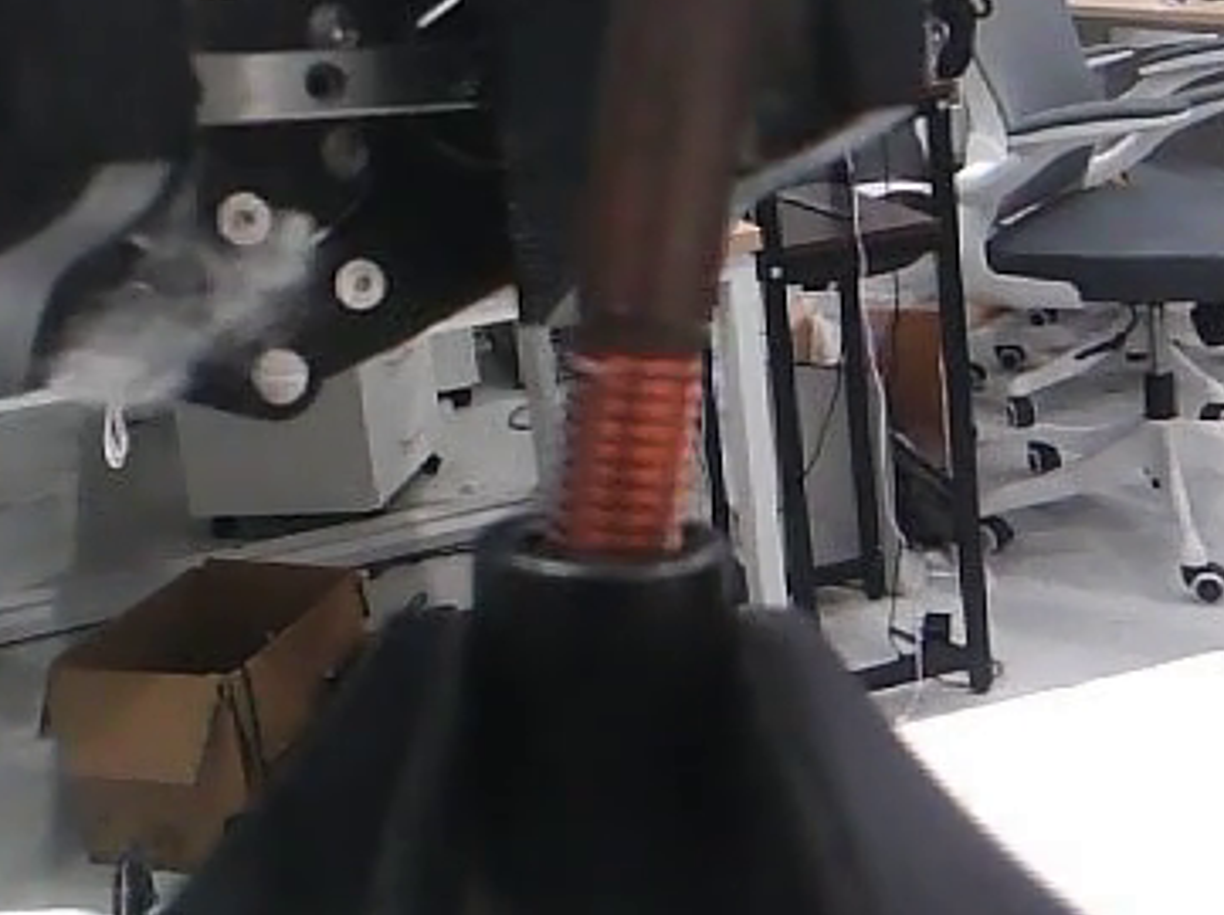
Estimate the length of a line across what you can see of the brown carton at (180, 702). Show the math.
True size ≈ 43.8 cm
Edge pixels: (73, 823), (301, 567)
Size in the image = √((301 − 73)² + (823 − 567)²) = 343 px
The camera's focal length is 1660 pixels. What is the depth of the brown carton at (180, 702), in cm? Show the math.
Depth = focal length × true size ÷ size in the image = 1660 × 43.8 ÷ 343 = 212.0 cm
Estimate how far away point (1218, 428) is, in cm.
287.1
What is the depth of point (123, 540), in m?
3.15
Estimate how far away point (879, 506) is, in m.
2.53
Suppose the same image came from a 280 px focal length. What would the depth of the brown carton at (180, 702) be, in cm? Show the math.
Depth = focal length × true size ÷ size in the image = 280 × 43.8 ÷ 343 = 35.8 cm
